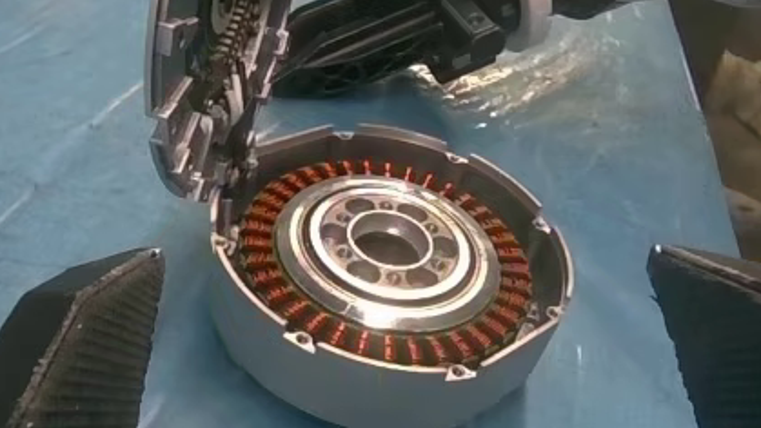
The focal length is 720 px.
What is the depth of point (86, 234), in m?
0.20
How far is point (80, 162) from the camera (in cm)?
23.2
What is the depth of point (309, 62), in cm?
28.8
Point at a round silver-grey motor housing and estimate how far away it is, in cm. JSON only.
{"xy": [387, 267], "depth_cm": 17.8}
